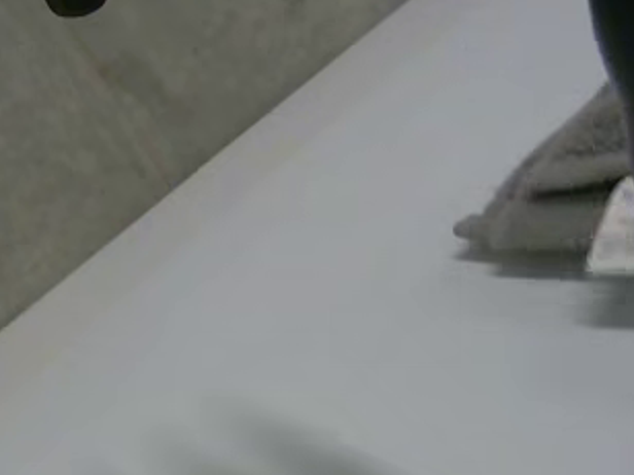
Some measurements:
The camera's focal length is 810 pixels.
**How far does the camera sit from the spot at pixel <106, 23>? (in cm)**
67.1 centimeters.

**What's the distance from my viewpoint to the spot at pixel <229, 179>? (in cm)**
65.5 centimeters.

**If you measured from the camera, how much farther would the spot at pixel <305, 97> be than the spot at pixel <56, 379>? (in cm)**
24.5 centimeters.

**Q: distance between the spot at pixel <219, 120> and the spot at pixel <52, 58>? (in cm)**
15.9 centimeters.

**Depth of the spot at pixel <219, 120> from the viewer? (in cm)**
73.3 centimeters.

**i need the depth for the spot at pixel <161, 58>
(in cm)**
70.0 centimeters.

**how far the spot at pixel <56, 379> from the spot at pixel <161, 58>
(in cm)**
32.0 centimeters.

